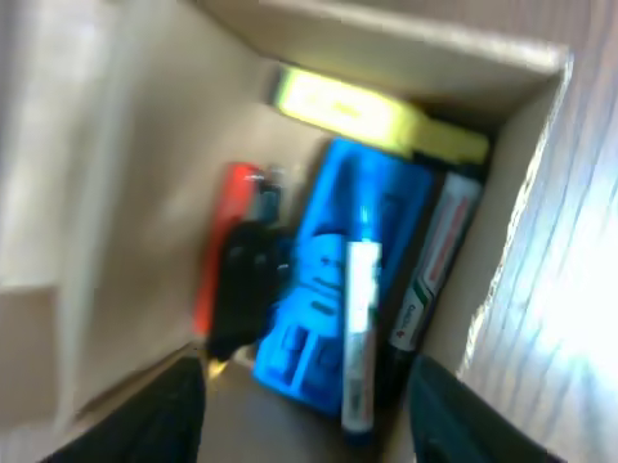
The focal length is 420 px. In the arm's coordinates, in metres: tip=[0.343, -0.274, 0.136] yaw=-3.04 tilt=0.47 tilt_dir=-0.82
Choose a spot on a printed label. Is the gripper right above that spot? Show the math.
Printed label: pixel (435, 263)
Going straight down, the gripper lands at: (367, 285)
Offset right in the image ~ 0.030 m
Offset up in the image ~ 0.010 m
Image right, in the arm's axes = (cos(yaw), sin(yaw)) = (cos(-3.04), sin(-3.04)) = (-0.995, -0.101)
Image up, in the arm's axes = (-sin(yaw), cos(yaw)) = (0.101, -0.995)
Move = offset right * image right + offset up * image up = 0.030 * (-0.995, -0.101) + 0.010 * (0.101, -0.995) = (-0.029, -0.013) m
New position = tip + move = (0.343, -0.274) + (-0.029, -0.013) = (0.314, -0.287) m
Distance to move = sqrt((-0.029)**2 + (-0.013)**2) = 0.032 m
Lined up (within 0.02 m)? 0.032 >= 0.02, so no
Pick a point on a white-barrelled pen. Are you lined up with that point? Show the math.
White-barrelled pen: pixel (361, 327)
Going straight down, the gripper lands at: (367, 285)
Offset right in the image ~ -0.002 m
Offset up in the image ~ -0.021 m
Image right, in the arm's axes = (cos(yaw), sin(yaw)) = (cos(-3.04), sin(-3.04)) = (-0.995, -0.101)
Image up, in the arm's axes = (-sin(yaw), cos(yaw)) = (0.101, -0.995)
Move = offset right * image right + offset up * image up = -0.002 * (-0.995, -0.101) + (-0.021) * (0.101, -0.995) = (0.000, 0.021) m
New position = tip + move = (0.343, -0.274) + (0.000, 0.021) = (0.343, -0.253) m
Distance to move = sqrt(0.000**2 + 0.021**2) = 0.021 m
Lined up (within 0.02 m)? 0.021 >= 0.02, so no
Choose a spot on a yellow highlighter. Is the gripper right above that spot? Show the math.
Yellow highlighter: pixel (366, 109)
Going straight down, the gripper lands at: (367, 285)
Offset right in the image ~ -0.005 m
Offset up in the image ~ 0.085 m
Image right, in the arm's axes = (cos(yaw), sin(yaw)) = (cos(-3.04), sin(-3.04)) = (-0.995, -0.101)
Image up, in the arm's axes = (-sin(yaw), cos(yaw)) = (0.101, -0.995)
Move = offset right * image right + offset up * image up = -0.005 * (-0.995, -0.101) + 0.085 * (0.101, -0.995) = (0.014, -0.084) m
New position = tip + move = (0.343, -0.274) + (0.014, -0.084) = (0.357, -0.358) m
Distance to move = sqrt(0.014**2 + (-0.084)**2) = 0.085 m
Lined up (within 0.02 m)? 0.085 >= 0.02, so no
